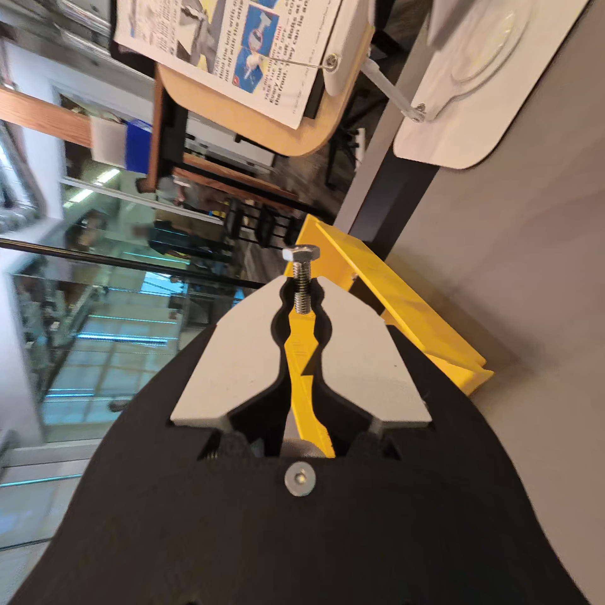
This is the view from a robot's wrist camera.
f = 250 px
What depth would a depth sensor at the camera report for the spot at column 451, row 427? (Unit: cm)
6.2 cm
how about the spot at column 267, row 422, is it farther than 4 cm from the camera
yes
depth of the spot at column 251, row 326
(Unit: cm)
9.3 cm
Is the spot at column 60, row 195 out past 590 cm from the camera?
no
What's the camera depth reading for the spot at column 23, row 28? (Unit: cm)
219.6 cm
